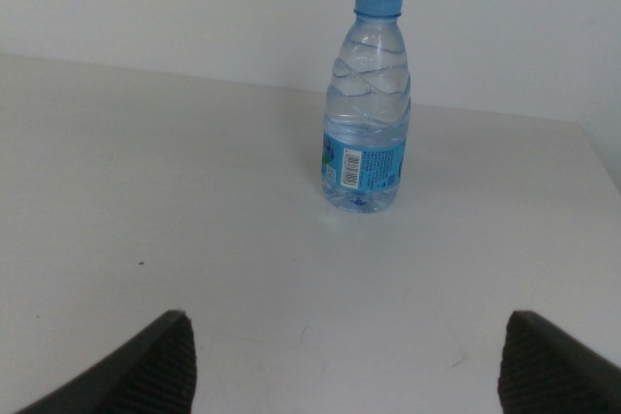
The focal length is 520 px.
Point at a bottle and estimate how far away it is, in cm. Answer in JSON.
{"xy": [368, 99], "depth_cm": 37.5}
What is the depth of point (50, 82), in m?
0.598
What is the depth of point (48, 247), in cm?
36.6
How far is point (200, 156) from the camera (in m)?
0.486
